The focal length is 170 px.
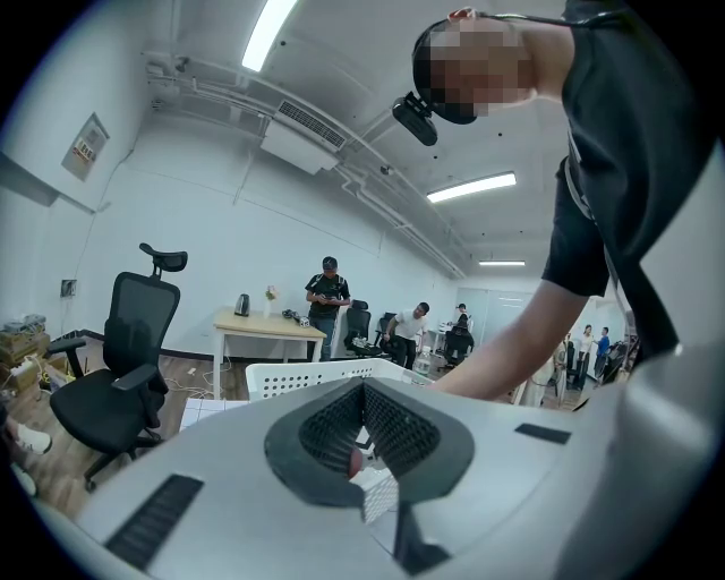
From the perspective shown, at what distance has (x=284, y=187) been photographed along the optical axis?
2143mm

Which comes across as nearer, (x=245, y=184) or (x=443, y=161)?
(x=245, y=184)

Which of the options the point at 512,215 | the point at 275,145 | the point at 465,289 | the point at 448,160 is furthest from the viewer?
the point at 465,289

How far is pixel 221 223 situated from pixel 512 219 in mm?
5427

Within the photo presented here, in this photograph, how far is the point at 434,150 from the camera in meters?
2.089

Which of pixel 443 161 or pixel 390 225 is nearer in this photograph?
pixel 443 161

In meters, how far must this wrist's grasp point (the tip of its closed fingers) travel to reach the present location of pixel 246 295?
1.894

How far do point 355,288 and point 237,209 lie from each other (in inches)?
86.90

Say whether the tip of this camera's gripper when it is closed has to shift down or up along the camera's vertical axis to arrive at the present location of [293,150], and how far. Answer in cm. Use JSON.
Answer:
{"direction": "up", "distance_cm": 186.5}

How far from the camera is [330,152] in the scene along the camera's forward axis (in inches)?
70.80

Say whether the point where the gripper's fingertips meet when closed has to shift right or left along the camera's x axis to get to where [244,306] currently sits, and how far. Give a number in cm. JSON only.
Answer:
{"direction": "left", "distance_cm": 119.4}

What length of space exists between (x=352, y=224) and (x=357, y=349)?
2.171 meters

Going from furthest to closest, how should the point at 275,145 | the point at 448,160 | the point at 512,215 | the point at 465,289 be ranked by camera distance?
1. the point at 465,289
2. the point at 512,215
3. the point at 448,160
4. the point at 275,145

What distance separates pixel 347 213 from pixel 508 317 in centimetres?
511.5

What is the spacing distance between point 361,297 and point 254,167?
2.726m

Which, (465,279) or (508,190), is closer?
(508,190)

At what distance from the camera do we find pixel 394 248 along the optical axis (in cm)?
369.8

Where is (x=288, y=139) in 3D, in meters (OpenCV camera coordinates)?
(-0.888, -1.836, 1.569)

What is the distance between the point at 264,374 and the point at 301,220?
254.0cm

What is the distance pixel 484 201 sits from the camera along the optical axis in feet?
9.353

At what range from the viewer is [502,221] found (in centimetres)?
324.3

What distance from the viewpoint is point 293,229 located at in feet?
7.575

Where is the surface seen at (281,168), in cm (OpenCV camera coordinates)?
(-118.1, -181.8, 206.0)

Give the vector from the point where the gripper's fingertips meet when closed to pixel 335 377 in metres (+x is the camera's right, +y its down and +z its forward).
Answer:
(-0.067, 0.142, 0.252)

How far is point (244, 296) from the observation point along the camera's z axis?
154.5cm

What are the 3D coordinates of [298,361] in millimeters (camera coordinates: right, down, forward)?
(-1027, 1138, 2568)

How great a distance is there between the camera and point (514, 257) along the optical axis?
430.5 centimetres
